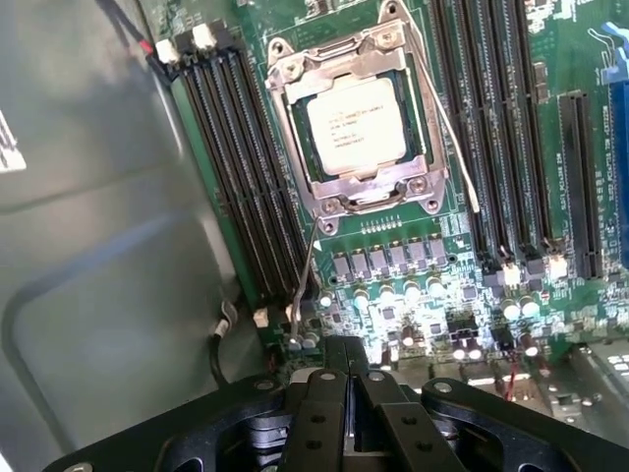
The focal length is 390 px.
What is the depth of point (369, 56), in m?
0.18
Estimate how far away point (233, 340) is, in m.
0.22
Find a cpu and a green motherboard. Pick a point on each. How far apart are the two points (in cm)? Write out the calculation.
Cpu: pixel (356, 126), depth ≈ 18.7 cm
Green motherboard: pixel (431, 286), depth ≈ 20.6 cm
Offset across the image ≈ 9.0 cm
Depth offset = 20.6 - 18.7 = 1.9 cm
Distance = √(offset across the image² + depth offset²) = √(9.0² + 1.9²) = 9.2 cm
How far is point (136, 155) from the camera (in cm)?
17.4
